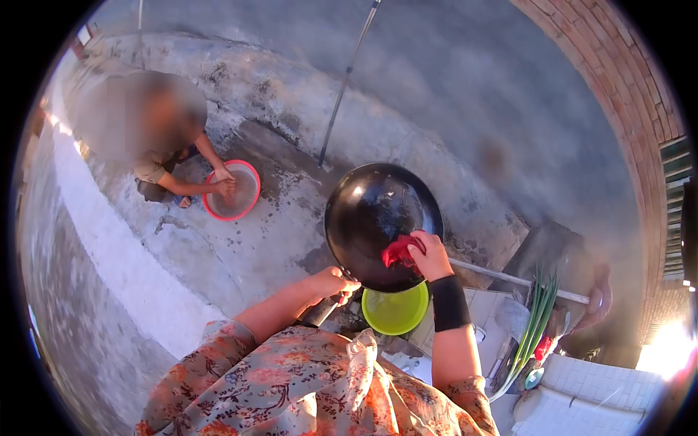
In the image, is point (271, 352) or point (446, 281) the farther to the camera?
point (446, 281)

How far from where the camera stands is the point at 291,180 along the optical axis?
129.3 centimetres

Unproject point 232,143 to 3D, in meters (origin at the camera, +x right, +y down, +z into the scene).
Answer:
(-0.851, -0.601, 1.238)

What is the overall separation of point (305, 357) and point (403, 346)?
109.2 cm

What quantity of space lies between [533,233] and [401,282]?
131.4 cm

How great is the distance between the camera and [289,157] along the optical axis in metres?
1.35

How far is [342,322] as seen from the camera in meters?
1.22

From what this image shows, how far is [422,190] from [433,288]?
272mm

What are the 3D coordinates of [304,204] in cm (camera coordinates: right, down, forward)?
(-32.7, -16.2, 128.2)

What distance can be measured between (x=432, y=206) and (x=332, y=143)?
38.22 inches

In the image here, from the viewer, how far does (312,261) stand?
122.8 centimetres

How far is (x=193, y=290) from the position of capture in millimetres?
1035

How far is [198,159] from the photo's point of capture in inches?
43.58

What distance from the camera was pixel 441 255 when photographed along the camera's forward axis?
40.6 cm

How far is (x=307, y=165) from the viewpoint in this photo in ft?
4.50

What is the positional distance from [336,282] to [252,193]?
3.154 feet

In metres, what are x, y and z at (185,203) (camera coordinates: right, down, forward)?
(-1.065, -0.180, 1.051)

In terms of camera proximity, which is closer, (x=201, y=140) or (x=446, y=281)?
(x=446, y=281)

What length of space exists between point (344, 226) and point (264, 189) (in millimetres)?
911

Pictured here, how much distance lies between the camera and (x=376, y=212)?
1.870 ft

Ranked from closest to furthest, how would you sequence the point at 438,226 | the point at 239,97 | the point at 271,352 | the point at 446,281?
the point at 271,352
the point at 446,281
the point at 438,226
the point at 239,97

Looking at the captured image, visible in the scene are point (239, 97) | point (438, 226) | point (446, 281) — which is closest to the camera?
point (446, 281)

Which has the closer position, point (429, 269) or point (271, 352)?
point (271, 352)
